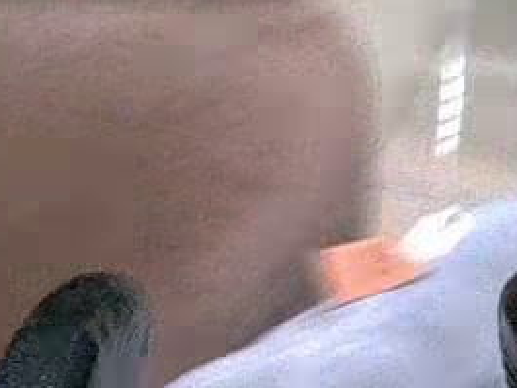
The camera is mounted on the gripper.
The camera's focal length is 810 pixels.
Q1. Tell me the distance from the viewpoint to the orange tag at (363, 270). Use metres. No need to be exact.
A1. The depth is 0.41 metres.

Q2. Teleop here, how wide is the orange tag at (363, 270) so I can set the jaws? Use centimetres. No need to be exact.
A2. Around 4 centimetres, I'd say.

